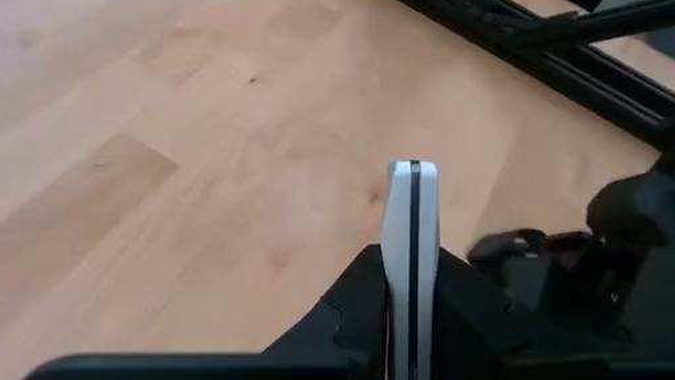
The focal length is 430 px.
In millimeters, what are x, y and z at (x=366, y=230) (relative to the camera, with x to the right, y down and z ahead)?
(19, 27, 287)

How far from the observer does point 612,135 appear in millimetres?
405

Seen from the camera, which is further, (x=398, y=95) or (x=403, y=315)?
(x=398, y=95)

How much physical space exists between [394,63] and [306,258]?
0.211 m

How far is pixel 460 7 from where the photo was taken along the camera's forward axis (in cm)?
43.2

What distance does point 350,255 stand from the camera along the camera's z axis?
27.4cm

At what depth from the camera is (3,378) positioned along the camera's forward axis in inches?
7.99

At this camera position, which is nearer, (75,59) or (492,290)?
(492,290)

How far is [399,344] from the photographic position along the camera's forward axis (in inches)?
3.18

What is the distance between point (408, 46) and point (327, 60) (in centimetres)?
8.9

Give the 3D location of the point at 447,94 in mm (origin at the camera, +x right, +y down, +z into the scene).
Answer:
(99, -86, 383)

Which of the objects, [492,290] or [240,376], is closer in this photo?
[240,376]

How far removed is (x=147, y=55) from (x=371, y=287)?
0.316 meters

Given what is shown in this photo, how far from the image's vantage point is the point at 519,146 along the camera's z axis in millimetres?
366

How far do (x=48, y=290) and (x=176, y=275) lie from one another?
6.1cm

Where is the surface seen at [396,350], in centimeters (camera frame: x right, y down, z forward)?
(1.1, 3.0, 8.1)

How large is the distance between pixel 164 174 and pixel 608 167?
369mm

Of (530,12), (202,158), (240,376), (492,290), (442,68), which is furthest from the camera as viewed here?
(530,12)

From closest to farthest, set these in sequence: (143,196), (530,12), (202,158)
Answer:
1. (143,196)
2. (202,158)
3. (530,12)

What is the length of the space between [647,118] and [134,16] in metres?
0.475

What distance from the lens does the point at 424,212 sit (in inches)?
3.18

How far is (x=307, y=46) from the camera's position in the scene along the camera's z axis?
377 millimetres

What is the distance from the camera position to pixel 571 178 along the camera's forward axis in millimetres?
358
